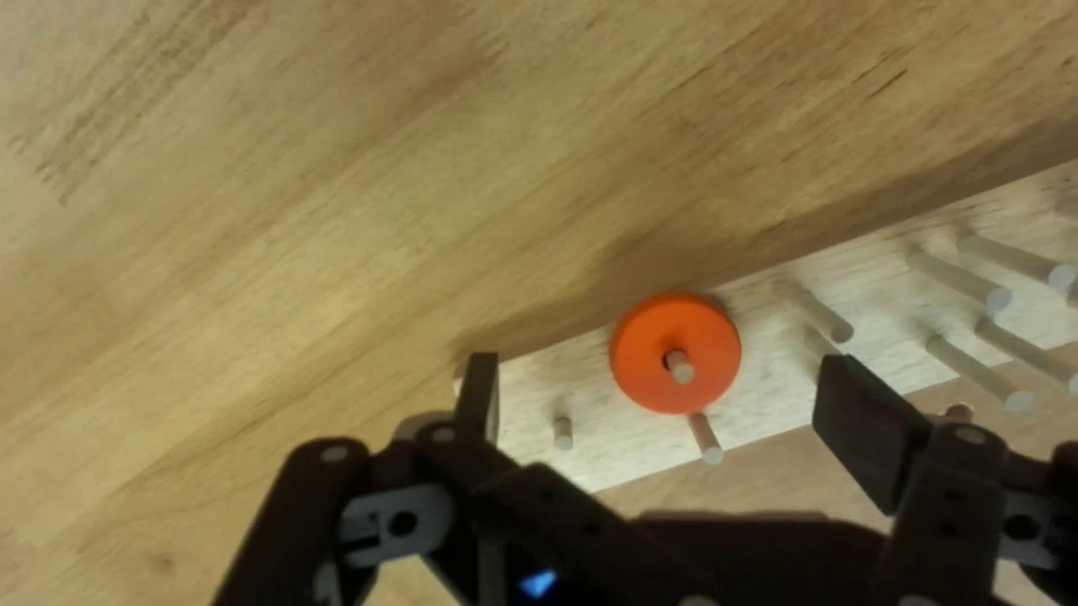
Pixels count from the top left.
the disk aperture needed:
3.9 cm
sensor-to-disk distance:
18.7 cm
